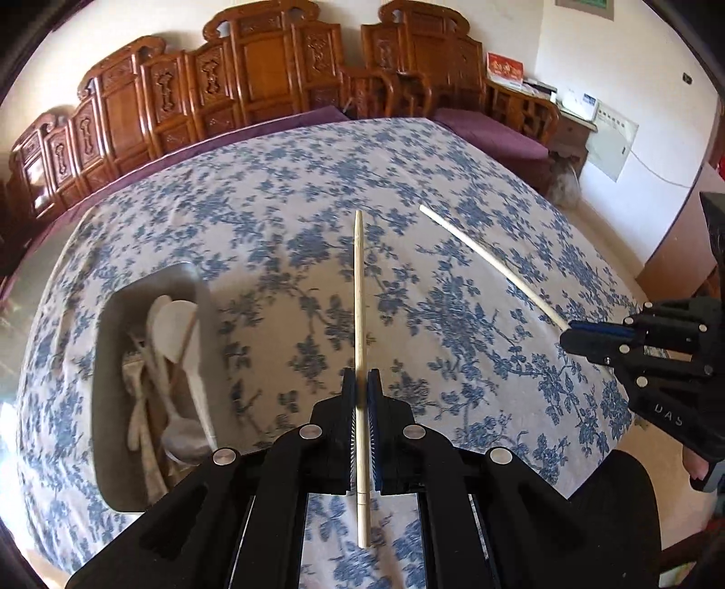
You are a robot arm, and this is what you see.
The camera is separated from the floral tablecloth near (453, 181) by 404 mm.
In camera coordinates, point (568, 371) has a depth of 213 mm.
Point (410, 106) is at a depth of 771 mm.
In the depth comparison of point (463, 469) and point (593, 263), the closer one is point (463, 469).
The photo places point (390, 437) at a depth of 79 mm.
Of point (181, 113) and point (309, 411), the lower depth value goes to point (309, 411).
